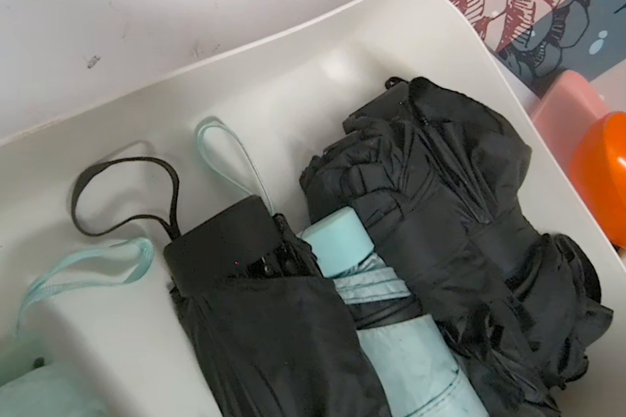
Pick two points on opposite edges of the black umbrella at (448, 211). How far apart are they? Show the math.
True span ≈ 18.1 cm
Edges: (356, 112), (586, 359)
Apparent span = √((586 - 356)² + (359 - 112)²) = 338 px
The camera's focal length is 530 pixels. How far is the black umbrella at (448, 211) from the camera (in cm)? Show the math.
Distance from the camera = focal length × true span / apparent span = 530 × 18.1 / 338 = 28.4 cm
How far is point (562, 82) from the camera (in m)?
0.507
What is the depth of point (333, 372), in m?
0.212
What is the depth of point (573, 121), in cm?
49.7
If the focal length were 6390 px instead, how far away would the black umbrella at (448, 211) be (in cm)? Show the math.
Distance from the camera = focal length × true span / apparent span = 6390 × 18.1 / 338 = 342.2 cm
